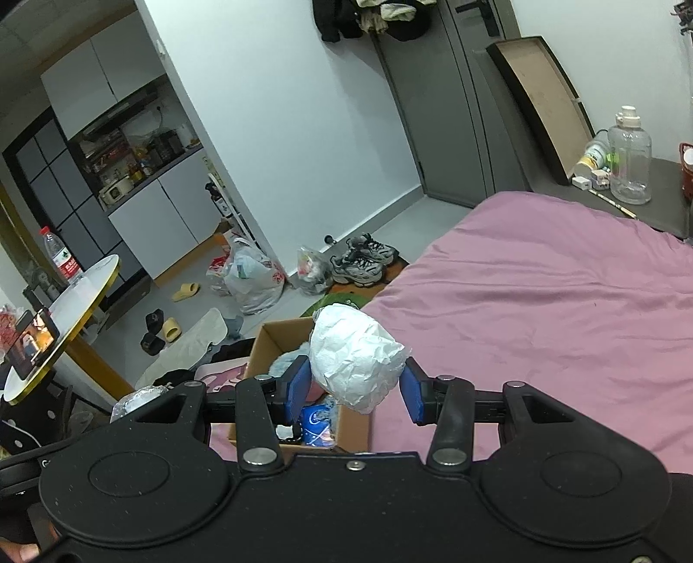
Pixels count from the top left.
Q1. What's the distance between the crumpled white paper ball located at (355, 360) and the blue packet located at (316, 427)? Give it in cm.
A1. 32.4

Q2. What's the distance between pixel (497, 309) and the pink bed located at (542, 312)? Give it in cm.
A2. 7.1

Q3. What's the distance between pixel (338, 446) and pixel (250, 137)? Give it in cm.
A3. 121.2

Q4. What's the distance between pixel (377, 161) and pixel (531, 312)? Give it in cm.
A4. 129.3

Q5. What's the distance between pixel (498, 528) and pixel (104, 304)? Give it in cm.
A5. 330.5

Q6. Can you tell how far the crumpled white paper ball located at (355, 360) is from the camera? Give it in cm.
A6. 12.0

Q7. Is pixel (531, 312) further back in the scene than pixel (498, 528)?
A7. yes

